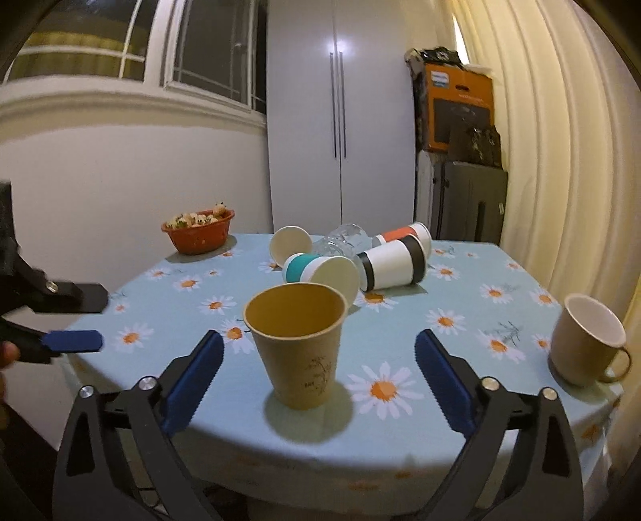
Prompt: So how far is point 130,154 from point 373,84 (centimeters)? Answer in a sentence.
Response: Point 373,84 lies at a distance from point 130,154 of about 146.9 centimeters.

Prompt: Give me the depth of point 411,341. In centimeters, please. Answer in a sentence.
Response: Point 411,341 lies at roughly 24.5 centimeters from the camera.

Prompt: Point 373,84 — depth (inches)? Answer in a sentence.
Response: From where the picture was taken, point 373,84 is about 50.0 inches away.

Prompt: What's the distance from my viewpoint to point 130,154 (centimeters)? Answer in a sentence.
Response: In this image, the depth of point 130,154 is roughly 56.3 centimeters.

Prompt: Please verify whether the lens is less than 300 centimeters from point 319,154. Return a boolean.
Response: true

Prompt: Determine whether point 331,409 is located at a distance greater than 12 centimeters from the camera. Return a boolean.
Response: true

